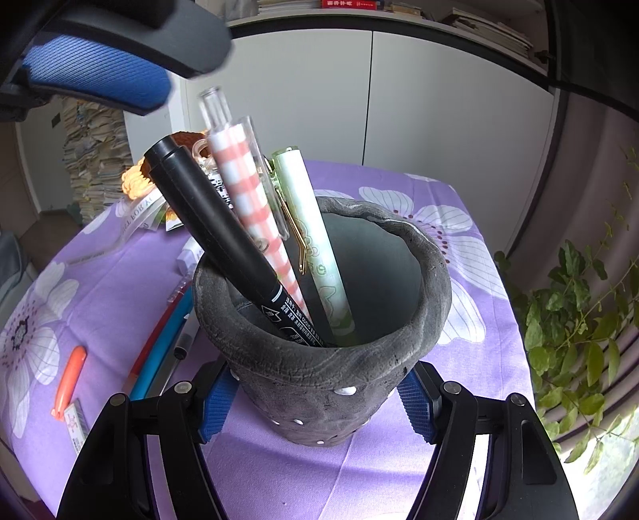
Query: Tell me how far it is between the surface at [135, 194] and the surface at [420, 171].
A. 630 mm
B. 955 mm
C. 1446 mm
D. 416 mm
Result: A. 630 mm
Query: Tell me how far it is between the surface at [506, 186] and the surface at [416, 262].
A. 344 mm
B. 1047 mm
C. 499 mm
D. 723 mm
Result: D. 723 mm
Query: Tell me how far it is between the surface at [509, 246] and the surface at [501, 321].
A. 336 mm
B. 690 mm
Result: B. 690 mm
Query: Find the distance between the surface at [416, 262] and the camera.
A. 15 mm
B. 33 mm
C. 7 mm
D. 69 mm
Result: D. 69 mm
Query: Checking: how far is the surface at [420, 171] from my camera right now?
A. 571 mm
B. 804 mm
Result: A. 571 mm
